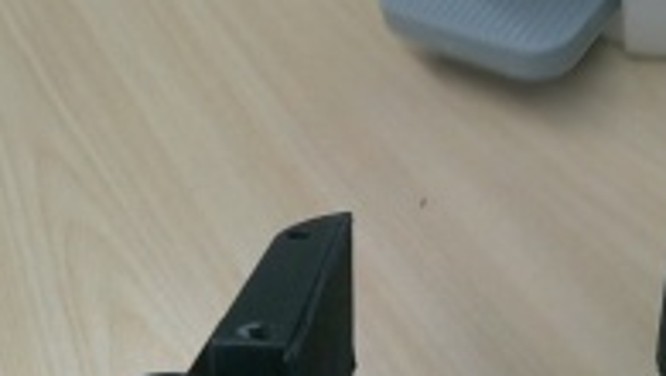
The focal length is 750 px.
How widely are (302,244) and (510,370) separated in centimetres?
10.1

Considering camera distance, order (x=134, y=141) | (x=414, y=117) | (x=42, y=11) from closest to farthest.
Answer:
(x=414, y=117)
(x=134, y=141)
(x=42, y=11)

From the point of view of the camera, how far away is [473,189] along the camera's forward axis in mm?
213

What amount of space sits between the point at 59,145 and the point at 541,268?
179mm

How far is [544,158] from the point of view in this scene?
0.212 m

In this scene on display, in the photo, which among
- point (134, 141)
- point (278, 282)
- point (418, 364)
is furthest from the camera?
point (134, 141)

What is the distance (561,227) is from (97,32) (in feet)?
0.679

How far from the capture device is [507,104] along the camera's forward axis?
22.8 cm

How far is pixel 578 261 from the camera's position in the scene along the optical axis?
190 mm

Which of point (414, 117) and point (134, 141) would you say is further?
point (134, 141)

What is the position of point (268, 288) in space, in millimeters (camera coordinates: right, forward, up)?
(-7, 86, -12)

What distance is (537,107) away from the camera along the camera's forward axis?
0.223 metres

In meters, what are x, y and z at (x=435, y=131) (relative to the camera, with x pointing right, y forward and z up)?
(0.033, 0.230, 0.017)

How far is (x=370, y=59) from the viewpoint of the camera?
0.846ft

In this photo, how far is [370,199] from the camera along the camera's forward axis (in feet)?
0.732

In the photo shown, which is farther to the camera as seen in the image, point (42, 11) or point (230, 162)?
point (42, 11)

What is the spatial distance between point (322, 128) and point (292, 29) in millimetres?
52

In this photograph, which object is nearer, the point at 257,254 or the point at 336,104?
the point at 257,254

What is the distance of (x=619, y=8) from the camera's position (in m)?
0.208

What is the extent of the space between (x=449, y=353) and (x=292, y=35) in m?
0.140

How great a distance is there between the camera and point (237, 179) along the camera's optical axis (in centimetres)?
24.4

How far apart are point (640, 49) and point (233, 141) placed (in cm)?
13.4

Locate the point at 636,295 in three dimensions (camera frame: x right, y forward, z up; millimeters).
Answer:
(77, 179, -27)
